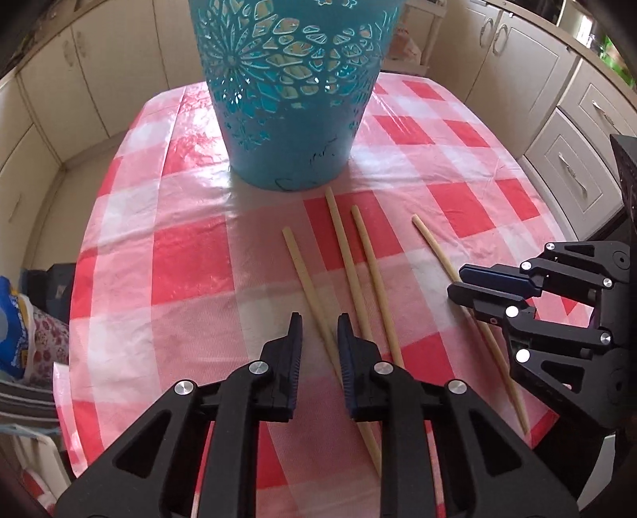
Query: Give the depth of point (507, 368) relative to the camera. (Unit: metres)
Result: about 0.121 metres
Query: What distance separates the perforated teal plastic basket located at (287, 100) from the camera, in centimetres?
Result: about 10.5 centimetres
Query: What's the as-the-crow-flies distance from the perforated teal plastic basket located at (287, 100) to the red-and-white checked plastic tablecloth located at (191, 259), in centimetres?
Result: about 10.9 centimetres
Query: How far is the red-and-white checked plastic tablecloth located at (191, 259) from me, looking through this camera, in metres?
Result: about 0.141 metres
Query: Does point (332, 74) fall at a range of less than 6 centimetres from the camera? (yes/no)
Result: no
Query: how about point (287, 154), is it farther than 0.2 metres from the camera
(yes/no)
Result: no
